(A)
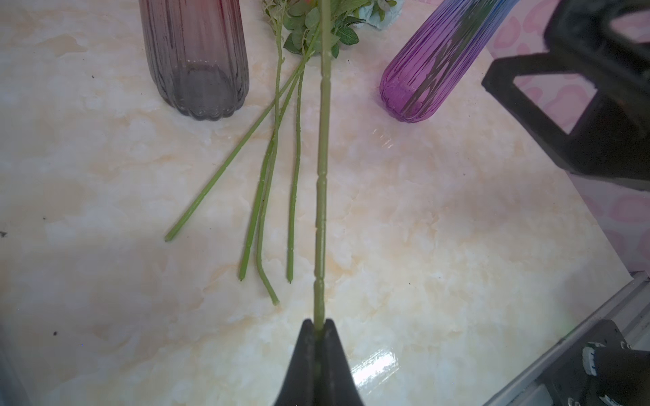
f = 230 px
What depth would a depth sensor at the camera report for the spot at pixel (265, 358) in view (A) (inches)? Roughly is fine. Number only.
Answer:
8
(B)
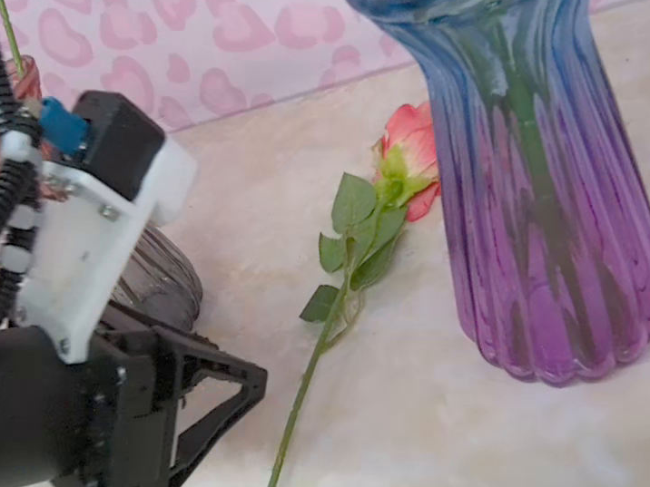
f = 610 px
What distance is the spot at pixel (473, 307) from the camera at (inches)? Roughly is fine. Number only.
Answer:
13
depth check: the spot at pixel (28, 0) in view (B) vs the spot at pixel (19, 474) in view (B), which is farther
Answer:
spot at pixel (28, 0) in view (B)
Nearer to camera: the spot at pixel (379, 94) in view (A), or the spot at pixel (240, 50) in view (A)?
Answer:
spot at pixel (240, 50) in view (A)
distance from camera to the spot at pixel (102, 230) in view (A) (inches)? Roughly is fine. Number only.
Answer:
8
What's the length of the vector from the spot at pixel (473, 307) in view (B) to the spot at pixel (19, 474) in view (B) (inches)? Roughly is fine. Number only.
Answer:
9
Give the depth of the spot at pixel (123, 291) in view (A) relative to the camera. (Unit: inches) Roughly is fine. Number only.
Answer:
8
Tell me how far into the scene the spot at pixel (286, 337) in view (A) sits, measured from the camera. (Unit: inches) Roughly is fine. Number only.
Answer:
9
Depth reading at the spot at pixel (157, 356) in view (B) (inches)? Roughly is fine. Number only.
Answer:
9
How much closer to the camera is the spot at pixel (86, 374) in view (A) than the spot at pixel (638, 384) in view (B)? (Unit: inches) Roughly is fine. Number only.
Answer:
6
